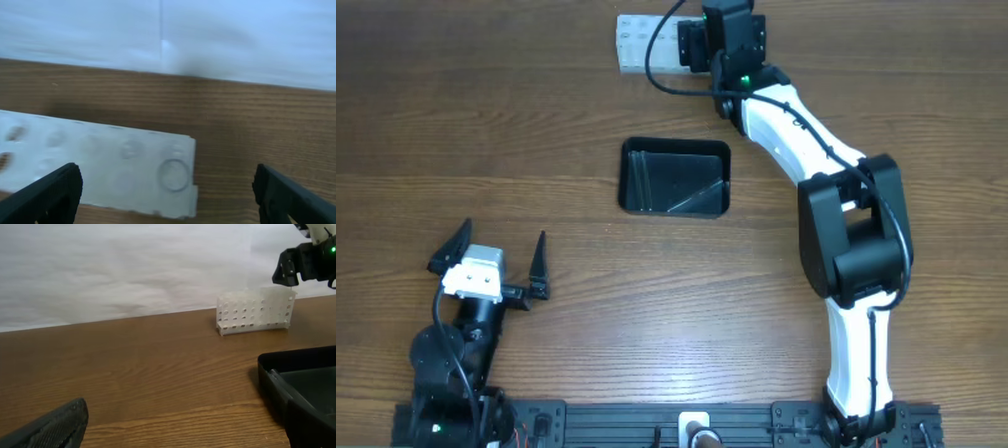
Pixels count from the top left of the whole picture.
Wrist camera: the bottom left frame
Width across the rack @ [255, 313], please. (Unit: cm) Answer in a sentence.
The rack @ [255, 313] has a width of 9.9 cm.
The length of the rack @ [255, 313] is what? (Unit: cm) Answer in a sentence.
A ruler laid along the rack @ [255, 313] would read about 18.6 cm.
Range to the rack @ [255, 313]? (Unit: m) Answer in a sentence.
The rack @ [255, 313] appears at a camera distance of 0.478 m.
